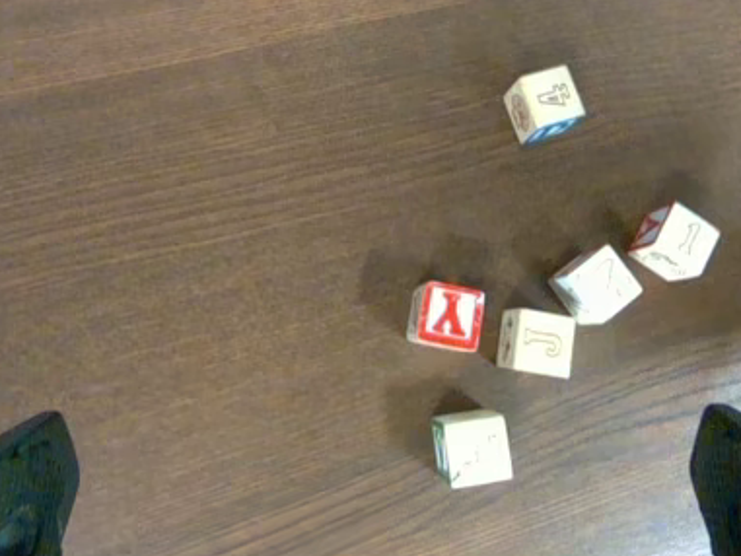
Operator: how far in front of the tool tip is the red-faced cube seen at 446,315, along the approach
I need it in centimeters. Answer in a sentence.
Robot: Depth-wise, along the approach, the red-faced cube seen at 446,315 lies in front of the fingers by 18.9 cm.
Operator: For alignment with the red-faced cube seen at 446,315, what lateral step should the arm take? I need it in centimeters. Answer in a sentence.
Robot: The lateral offset of the red-faced cube seen at 446,315 from the gripper fingertips is 2.8 cm to the right.
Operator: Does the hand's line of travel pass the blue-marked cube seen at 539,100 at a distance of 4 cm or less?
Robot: no
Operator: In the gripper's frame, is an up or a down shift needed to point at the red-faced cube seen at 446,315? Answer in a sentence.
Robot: To aim directly at the red-faced cube seen at 446,315, the end effector must shift, in its own frame, down.
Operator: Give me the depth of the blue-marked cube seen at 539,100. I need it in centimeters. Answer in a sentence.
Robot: Relative to the camera, the blue-marked cube seen at 539,100 sits at a depth of 34.4 cm.
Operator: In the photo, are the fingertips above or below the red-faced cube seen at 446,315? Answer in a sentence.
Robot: The fingertips appear below the red-faced cube seen at 446,315 in the photo.
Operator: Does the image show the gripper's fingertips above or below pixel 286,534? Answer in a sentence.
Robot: In the image, the gripper's fingertips are above pixel 286,534.
